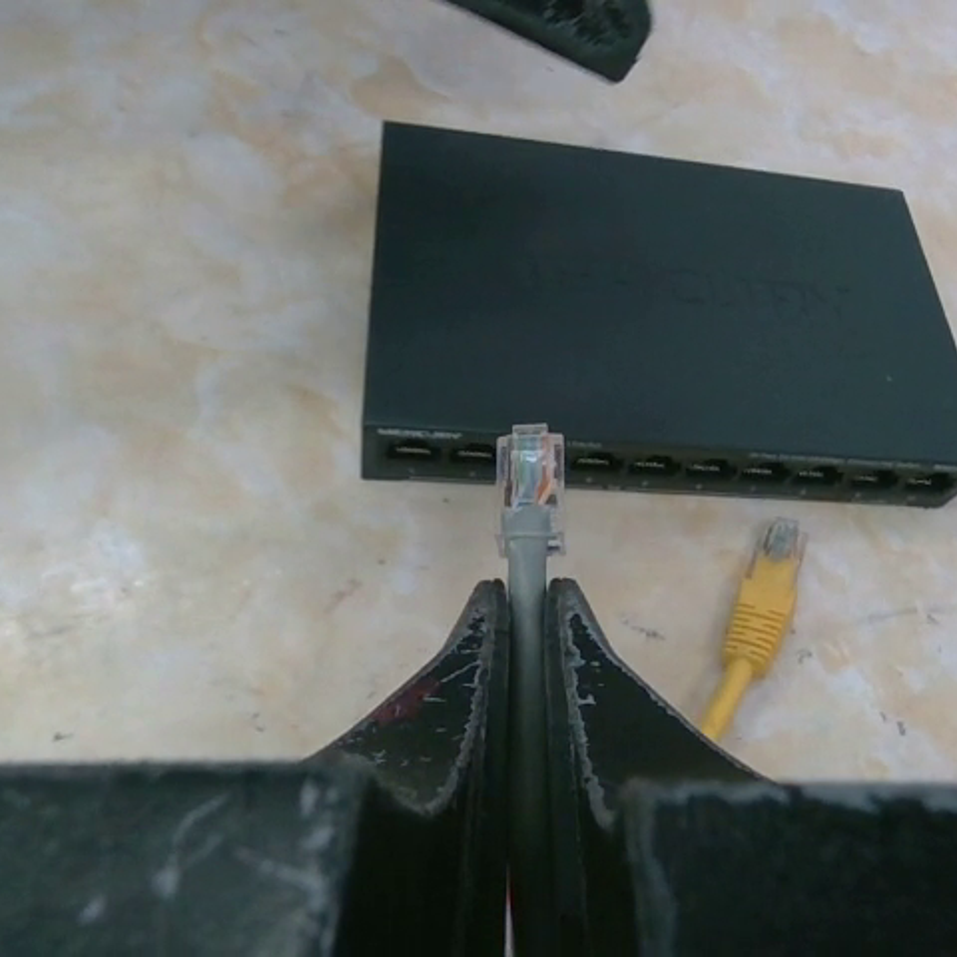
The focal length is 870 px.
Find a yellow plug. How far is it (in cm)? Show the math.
Pixel: (768, 579)
Edges: (733, 720), (787, 522)
Size in pixels = √((787 − 733)² + (720 − 522)²) = 205 px
Physical size ≈ 4.9 cm
Depth = focal length × physical size / size in pixels = 870 × 4.9 / 205 = 20.8 cm
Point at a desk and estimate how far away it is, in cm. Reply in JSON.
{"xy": [14, 399], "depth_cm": 19.9}
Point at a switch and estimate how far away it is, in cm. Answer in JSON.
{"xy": [672, 300], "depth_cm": 22.4}
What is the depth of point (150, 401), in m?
0.21
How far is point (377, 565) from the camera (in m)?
0.20
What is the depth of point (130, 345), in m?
0.21
